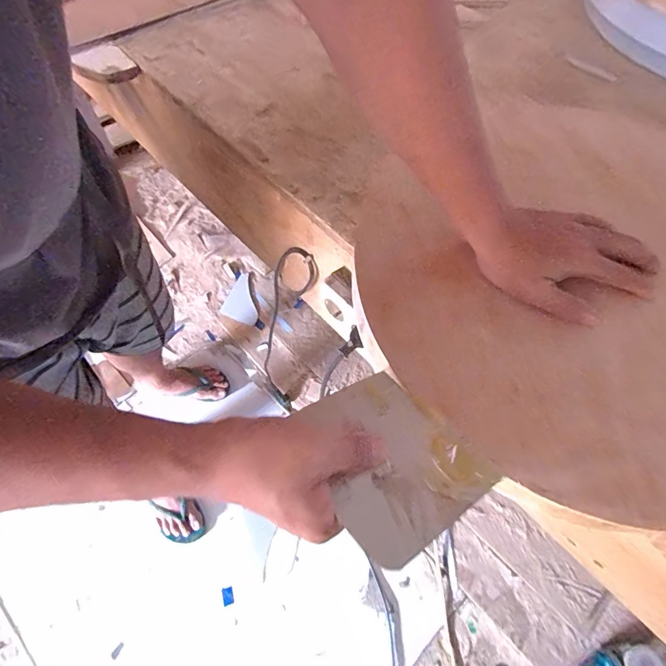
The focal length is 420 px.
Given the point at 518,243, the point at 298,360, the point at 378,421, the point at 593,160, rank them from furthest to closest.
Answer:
the point at 298,360, the point at 593,160, the point at 518,243, the point at 378,421

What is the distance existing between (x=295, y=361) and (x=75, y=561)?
2.436 feet

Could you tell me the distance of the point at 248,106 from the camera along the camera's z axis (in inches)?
24.24

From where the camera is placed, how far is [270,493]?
25.1cm

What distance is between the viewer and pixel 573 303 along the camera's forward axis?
398 mm

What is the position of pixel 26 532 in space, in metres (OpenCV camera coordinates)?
(-0.767, 0.499, 1.053)

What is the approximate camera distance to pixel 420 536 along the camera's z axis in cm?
26.1

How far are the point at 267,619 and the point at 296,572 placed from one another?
0.11 metres

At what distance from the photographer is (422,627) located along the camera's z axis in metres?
0.98

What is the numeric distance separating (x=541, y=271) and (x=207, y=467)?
0.34 meters

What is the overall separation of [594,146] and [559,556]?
0.94 m

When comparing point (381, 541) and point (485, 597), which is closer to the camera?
point (381, 541)

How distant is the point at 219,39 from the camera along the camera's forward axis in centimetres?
67.9

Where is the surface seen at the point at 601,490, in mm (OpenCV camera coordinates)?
(211, 124, 331)

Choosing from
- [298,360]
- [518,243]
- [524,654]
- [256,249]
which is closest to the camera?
[518,243]

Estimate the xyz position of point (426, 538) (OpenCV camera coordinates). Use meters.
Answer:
(0.058, 0.128, 0.261)

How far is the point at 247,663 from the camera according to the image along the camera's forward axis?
93.4cm

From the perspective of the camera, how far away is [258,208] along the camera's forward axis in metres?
0.63

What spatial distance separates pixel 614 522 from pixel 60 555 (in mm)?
1200

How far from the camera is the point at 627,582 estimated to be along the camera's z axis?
0.49 m

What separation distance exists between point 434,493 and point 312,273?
390mm

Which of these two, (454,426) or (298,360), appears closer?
(454,426)

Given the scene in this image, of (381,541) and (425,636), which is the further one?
(425,636)
